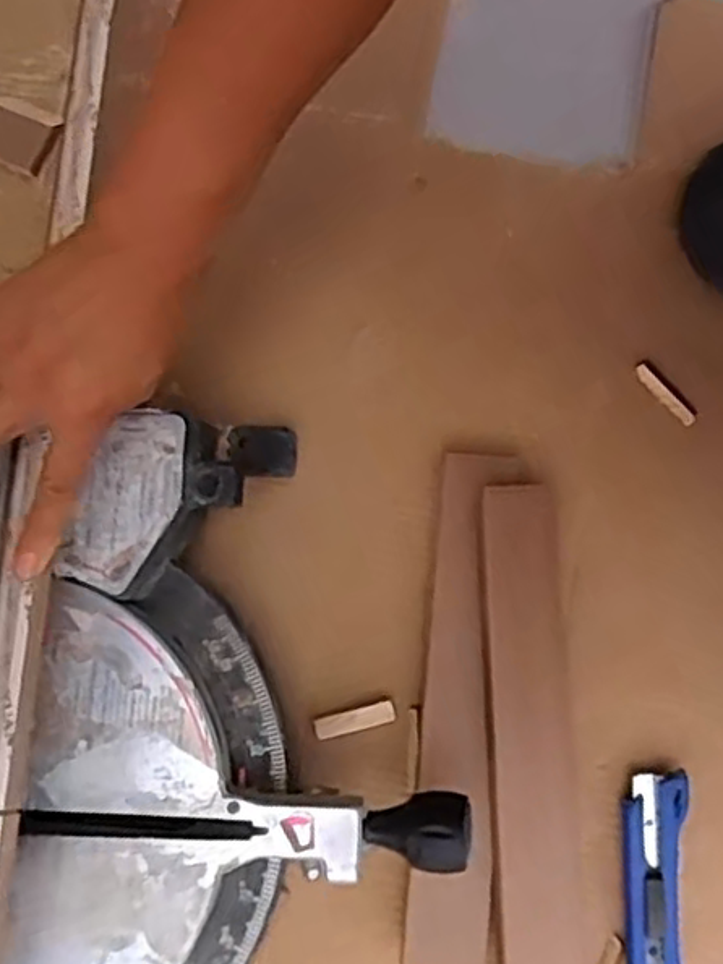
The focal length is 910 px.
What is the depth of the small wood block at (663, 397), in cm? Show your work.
Edges: (636, 364), (695, 422)
Real size ~ 5.4 cm
Size in the image = sqrt((695 - 636)**2 + (422 - 364)**2) = 83 px
Depth = focal length * real size / size in the image = 910 * 5.4 / 83 = 59.2 cm
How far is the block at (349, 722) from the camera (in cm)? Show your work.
Edges: (314, 732), (395, 708)
Real size ~ 5.3 cm
Size in the image = sqrt((395 - 314)**2 + (732 - 708)**2) = 84 px
Depth = focal length * real size / size in the image = 910 * 5.3 / 84 = 57.4 cm
